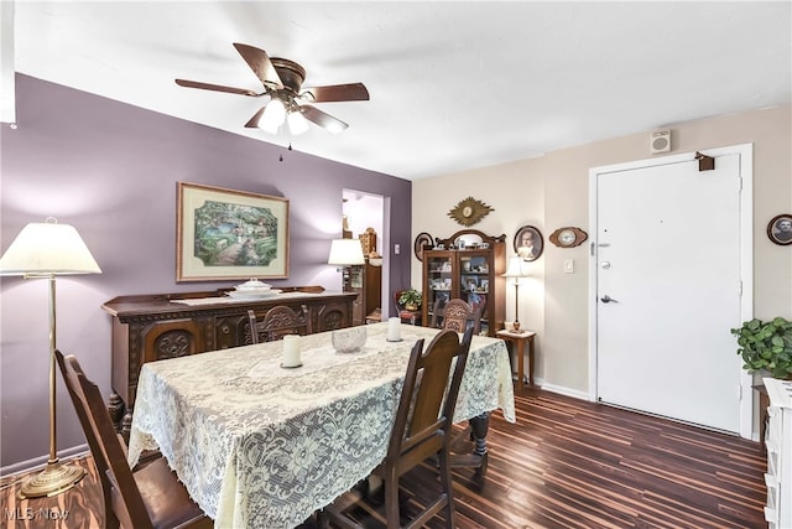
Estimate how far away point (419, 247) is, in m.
4.77
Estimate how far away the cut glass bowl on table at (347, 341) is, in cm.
182.6
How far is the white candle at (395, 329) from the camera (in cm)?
213.1
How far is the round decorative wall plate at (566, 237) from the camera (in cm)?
344.1
